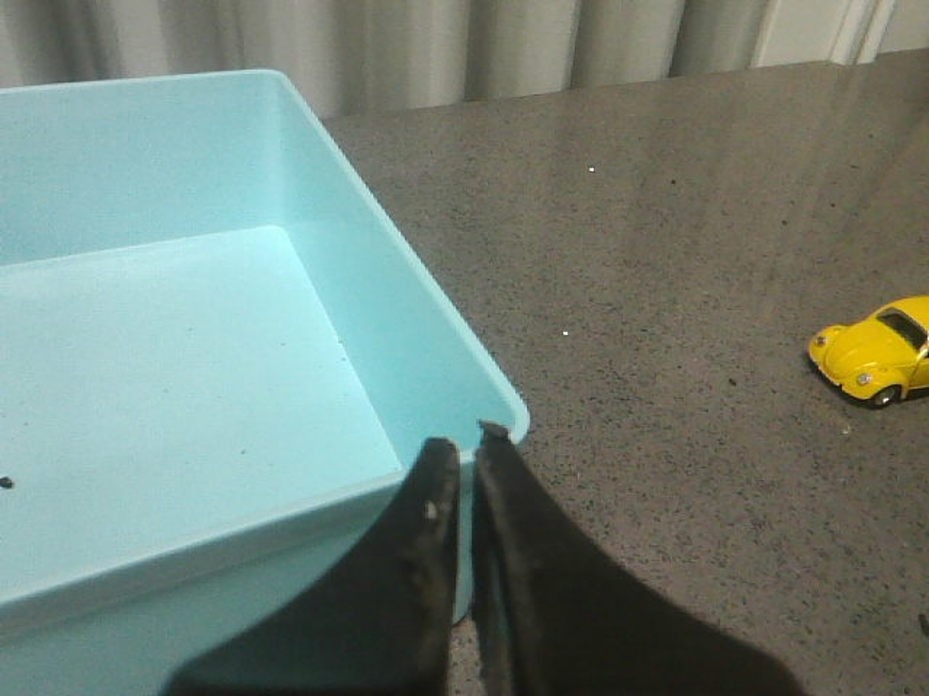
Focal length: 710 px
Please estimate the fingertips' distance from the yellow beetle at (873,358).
Approximately 331 millimetres.

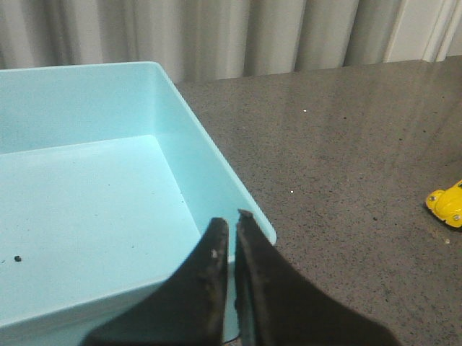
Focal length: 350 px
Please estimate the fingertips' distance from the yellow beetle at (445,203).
Approximately 343 millimetres.

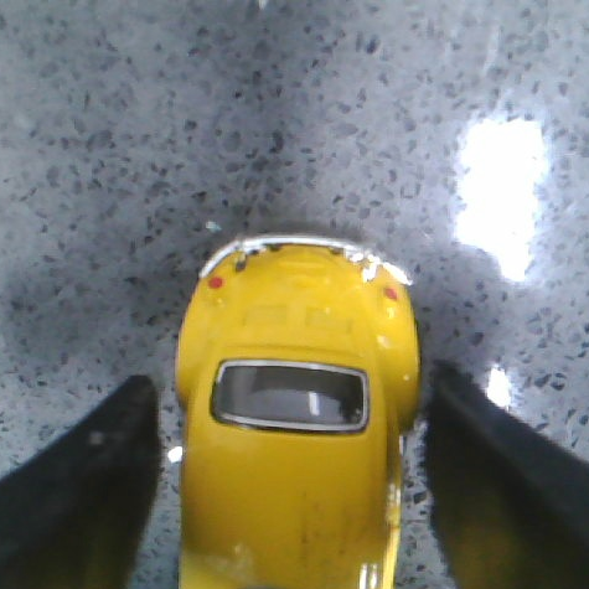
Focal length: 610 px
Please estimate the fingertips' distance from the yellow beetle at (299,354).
Approximately 29 millimetres.

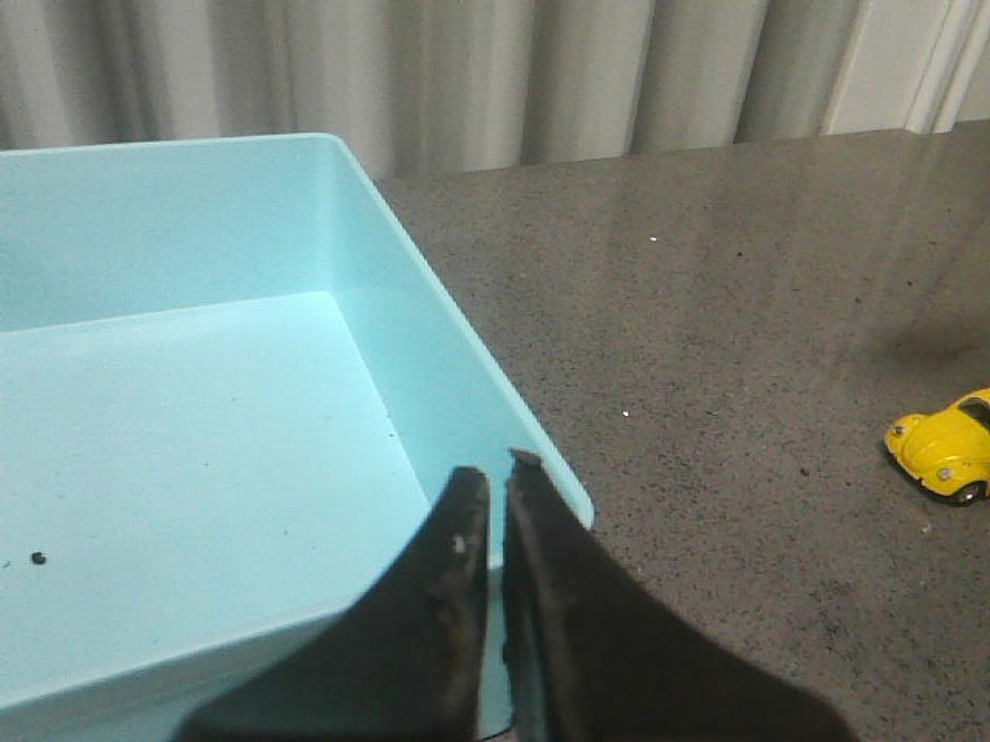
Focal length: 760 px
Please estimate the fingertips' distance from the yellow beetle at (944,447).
Approximately 337 millimetres.

